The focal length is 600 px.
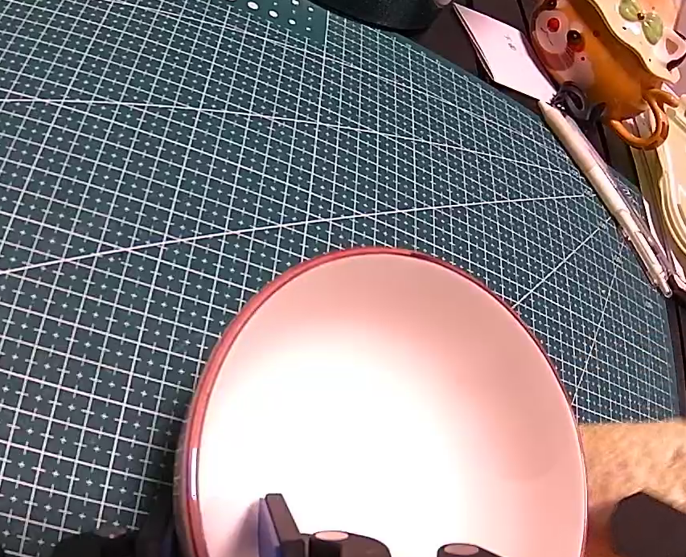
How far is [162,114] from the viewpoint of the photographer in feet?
0.70

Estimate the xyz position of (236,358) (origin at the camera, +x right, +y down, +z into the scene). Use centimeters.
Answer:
(-2.2, 1.6, 12.0)

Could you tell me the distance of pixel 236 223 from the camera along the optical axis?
0.21 metres

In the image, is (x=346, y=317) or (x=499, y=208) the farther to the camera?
(x=499, y=208)

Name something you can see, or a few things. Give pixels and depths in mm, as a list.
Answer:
- white bowl (386, 423): 155 mm
- orange bear-shaped pot (603, 38): 353 mm
- white pen (611, 198): 352 mm
- green cutting mat (64, 182): 181 mm
- sponge (659, 480): 150 mm

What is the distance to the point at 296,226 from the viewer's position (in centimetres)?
22.2

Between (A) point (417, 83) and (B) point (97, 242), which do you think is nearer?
(B) point (97, 242)

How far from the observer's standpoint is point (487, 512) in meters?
0.15

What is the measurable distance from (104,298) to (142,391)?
0.03 metres

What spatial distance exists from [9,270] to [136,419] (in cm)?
6.0

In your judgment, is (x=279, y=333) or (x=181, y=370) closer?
(x=279, y=333)

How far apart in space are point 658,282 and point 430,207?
191 millimetres

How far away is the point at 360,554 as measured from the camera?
3.41 inches

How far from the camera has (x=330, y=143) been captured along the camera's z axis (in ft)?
0.82

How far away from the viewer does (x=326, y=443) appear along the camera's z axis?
0.14 meters

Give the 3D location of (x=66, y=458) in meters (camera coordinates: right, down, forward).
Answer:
(-0.076, 0.049, 0.147)

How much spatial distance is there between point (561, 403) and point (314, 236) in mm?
109

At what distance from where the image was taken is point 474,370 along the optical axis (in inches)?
6.29
